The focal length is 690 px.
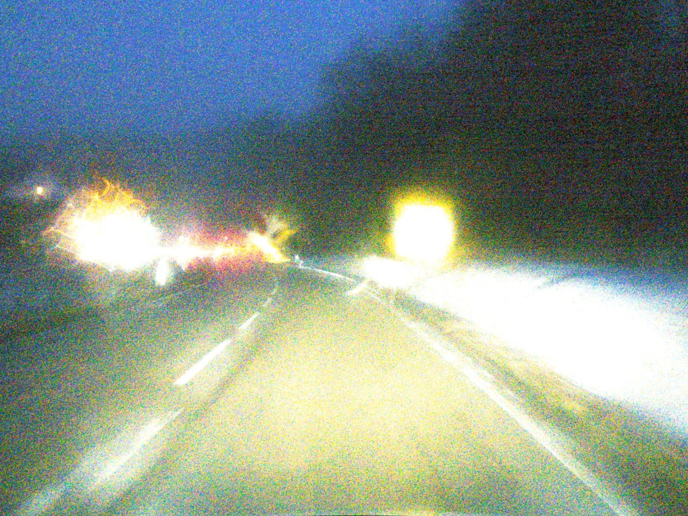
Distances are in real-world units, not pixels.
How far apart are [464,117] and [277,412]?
21.5 metres

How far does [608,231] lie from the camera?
16.4 metres

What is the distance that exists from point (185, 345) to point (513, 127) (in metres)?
17.4

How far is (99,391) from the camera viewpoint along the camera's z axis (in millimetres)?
7857

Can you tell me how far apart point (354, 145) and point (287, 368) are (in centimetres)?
1847

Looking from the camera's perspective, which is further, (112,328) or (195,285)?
(195,285)

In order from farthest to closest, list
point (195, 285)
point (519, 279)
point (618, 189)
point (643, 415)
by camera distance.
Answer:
point (195, 285) → point (519, 279) → point (618, 189) → point (643, 415)

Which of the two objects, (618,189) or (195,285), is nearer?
(618,189)

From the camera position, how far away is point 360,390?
7.90 m

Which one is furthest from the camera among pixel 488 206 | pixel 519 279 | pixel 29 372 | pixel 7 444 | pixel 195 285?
pixel 195 285

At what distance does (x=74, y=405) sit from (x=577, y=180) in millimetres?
17263

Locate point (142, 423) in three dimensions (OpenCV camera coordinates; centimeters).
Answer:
(-179, 140, 620)

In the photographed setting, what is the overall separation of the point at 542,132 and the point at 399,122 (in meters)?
5.99

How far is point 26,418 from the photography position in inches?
253

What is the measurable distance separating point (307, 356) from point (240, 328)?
158 inches

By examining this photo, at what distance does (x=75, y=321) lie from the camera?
15.2 metres

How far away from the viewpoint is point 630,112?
16327 mm

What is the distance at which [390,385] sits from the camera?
8.13 m

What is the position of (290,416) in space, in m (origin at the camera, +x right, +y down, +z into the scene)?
(-0.52, 1.47, 6.75)

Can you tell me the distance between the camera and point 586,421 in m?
5.95

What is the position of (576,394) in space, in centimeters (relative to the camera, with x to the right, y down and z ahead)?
(244, 136, 725)

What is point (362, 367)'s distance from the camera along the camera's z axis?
941 cm

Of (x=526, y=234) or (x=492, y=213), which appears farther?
(x=492, y=213)
